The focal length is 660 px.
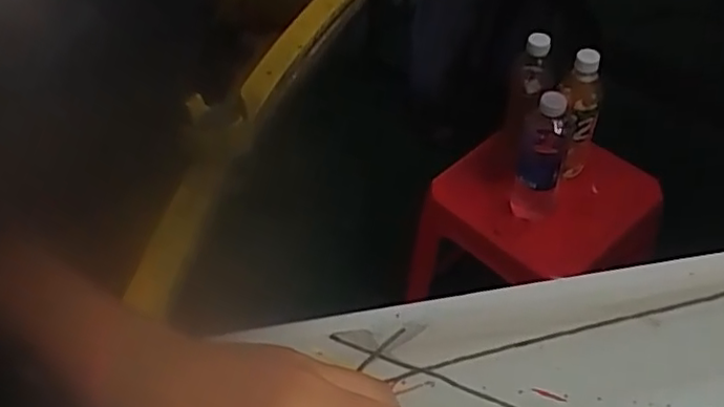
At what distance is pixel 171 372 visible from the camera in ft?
1.00

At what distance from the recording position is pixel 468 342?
1.245 ft

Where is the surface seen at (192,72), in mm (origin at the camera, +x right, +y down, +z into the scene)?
(-438, -337, 1705)

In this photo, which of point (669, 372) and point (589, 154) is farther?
point (589, 154)

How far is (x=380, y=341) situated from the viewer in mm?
383

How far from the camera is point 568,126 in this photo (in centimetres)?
92.6

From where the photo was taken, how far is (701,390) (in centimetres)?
35.1

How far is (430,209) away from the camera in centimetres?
103.0

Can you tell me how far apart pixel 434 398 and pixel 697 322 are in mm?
159

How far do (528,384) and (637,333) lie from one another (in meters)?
0.07

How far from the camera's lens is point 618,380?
1.169 feet

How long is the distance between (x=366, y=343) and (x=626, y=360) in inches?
5.72

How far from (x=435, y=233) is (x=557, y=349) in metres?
0.68

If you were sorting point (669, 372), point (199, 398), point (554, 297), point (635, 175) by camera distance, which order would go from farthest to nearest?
point (635, 175)
point (554, 297)
point (669, 372)
point (199, 398)

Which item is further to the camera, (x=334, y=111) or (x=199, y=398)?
(x=334, y=111)

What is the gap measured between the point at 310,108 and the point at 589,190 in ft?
3.82

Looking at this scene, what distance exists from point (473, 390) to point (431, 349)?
1.29 inches

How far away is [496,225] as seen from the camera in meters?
1.01

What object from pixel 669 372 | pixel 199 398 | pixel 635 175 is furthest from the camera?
pixel 635 175

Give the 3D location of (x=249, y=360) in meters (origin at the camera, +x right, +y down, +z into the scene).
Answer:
(-0.053, 0.073, 0.308)

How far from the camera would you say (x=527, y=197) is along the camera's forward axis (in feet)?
3.20

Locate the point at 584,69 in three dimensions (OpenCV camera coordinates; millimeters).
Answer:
(291, -175, 863)

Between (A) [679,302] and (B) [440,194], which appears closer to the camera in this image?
(A) [679,302]
